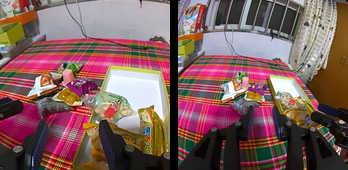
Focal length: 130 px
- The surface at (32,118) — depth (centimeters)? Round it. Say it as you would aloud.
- twenty-nine centimetres
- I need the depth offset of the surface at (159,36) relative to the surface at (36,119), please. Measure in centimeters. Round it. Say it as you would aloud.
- thirty-seven centimetres
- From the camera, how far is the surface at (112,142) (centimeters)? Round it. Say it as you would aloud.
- eight centimetres
